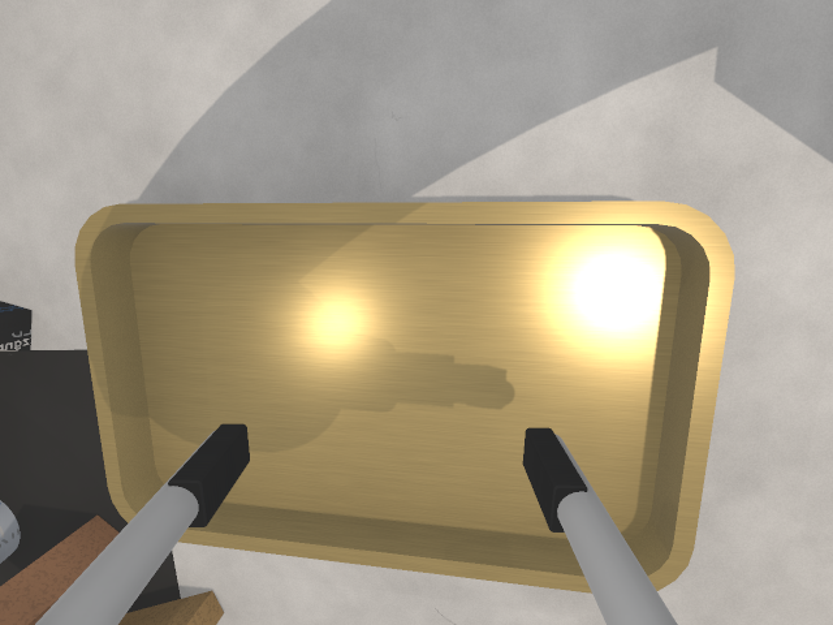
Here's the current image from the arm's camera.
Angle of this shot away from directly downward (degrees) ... 14°
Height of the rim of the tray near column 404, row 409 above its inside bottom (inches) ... 0.8 in
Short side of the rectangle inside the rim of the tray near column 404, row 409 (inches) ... 5.5 in
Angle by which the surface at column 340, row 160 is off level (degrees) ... 0°
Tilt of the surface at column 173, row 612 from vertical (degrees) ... 0°
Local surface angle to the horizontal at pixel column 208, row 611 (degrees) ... 90°
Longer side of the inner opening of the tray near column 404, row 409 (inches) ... 9.5 in
